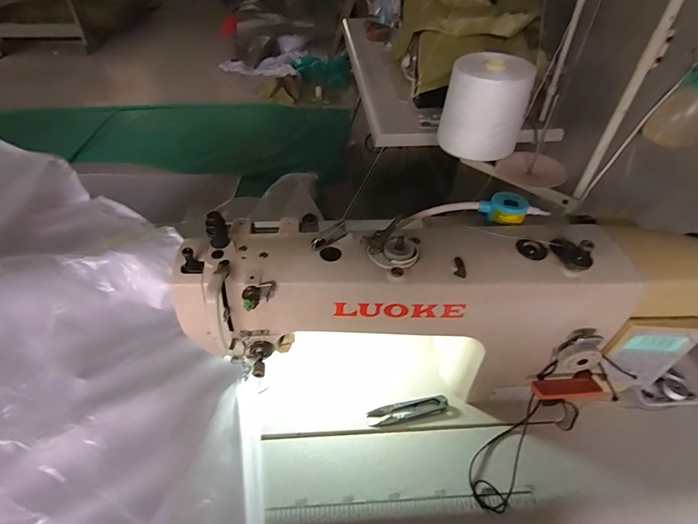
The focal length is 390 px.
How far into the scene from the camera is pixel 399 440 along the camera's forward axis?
0.47 metres

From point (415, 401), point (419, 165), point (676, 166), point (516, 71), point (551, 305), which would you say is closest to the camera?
point (551, 305)

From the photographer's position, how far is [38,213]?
0.73 meters

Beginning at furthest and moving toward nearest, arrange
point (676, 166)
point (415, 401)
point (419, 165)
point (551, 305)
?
point (419, 165) → point (676, 166) → point (415, 401) → point (551, 305)

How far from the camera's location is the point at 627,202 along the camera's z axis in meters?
0.92

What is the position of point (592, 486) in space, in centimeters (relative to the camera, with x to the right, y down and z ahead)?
(27.8, 25.6, 45.3)

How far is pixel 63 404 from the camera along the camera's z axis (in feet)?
1.51

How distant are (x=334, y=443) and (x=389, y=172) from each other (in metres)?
1.94

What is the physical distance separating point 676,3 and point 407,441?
65.9 cm

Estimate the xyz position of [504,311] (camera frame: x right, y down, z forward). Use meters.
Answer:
(0.158, 0.050, 0.398)

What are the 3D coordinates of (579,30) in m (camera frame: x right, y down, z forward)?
(0.587, -0.590, 0.999)

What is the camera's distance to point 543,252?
391mm

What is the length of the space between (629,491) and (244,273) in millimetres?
495

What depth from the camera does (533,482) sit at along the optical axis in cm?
44.7

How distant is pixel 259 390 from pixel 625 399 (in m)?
0.48

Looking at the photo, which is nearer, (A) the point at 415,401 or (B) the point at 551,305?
(B) the point at 551,305

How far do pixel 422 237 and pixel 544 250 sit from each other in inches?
4.75

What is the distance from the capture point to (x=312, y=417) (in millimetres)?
497

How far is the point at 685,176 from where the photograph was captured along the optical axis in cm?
81.4

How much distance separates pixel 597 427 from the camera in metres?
0.51

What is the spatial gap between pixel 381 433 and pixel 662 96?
0.63 meters

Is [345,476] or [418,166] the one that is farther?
[418,166]

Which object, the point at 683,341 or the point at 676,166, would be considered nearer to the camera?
the point at 683,341
